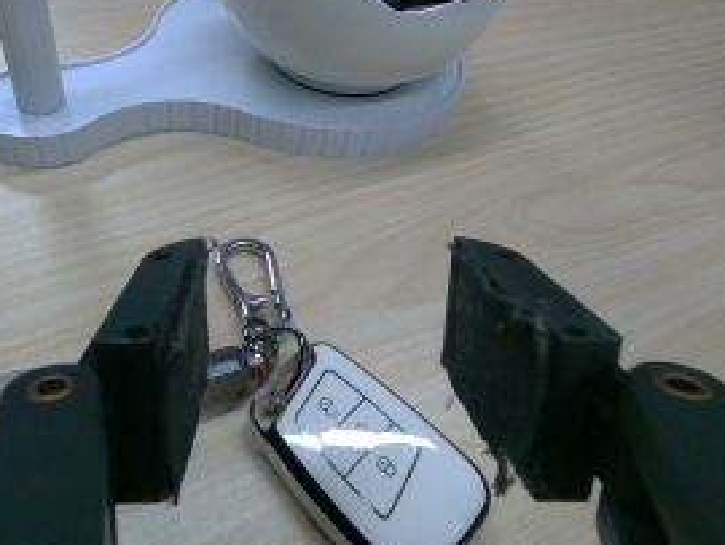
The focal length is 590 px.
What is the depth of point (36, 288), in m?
0.195
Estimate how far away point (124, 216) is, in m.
0.223
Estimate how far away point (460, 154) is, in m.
0.276
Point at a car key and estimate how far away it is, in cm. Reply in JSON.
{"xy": [371, 449], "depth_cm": 15.2}
